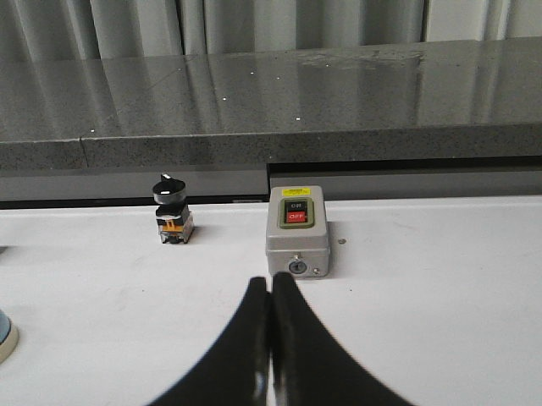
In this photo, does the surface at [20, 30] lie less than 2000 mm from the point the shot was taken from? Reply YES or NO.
YES
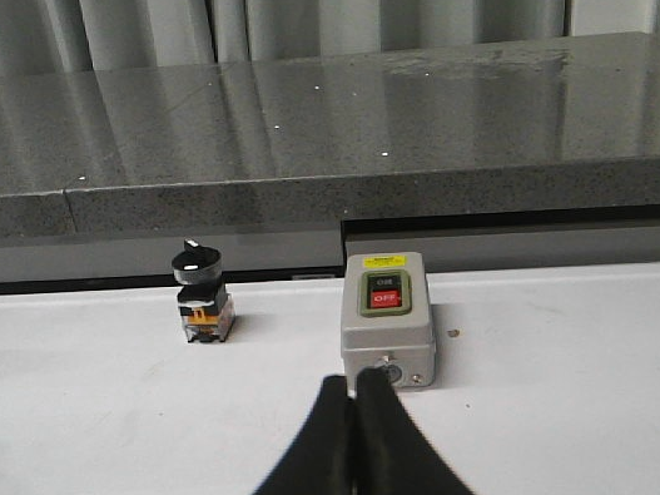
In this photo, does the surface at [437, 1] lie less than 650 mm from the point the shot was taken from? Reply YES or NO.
NO
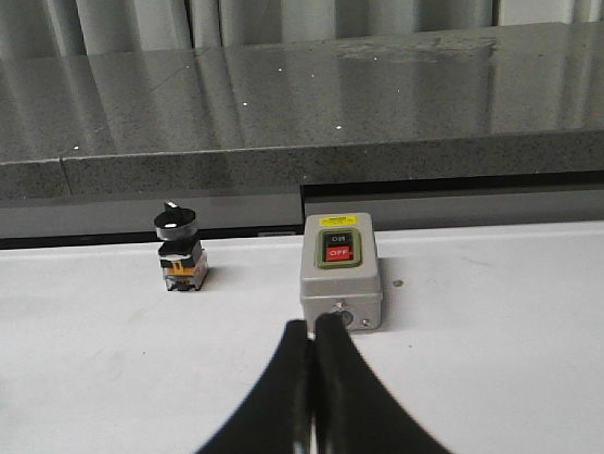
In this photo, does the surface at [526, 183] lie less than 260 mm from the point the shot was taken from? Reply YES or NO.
NO
